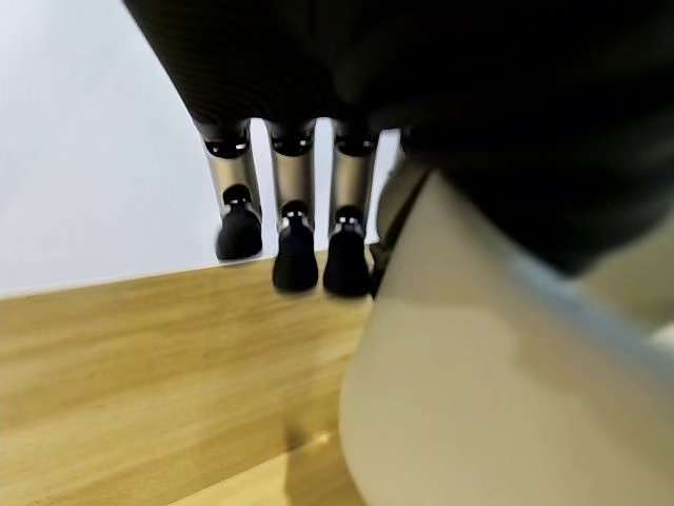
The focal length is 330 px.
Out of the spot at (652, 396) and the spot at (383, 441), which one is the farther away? The spot at (383, 441).
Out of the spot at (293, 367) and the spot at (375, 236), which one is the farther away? The spot at (375, 236).
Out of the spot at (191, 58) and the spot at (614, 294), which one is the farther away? The spot at (614, 294).
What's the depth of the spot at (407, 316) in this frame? 73mm.
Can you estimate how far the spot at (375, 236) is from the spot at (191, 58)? 182mm.
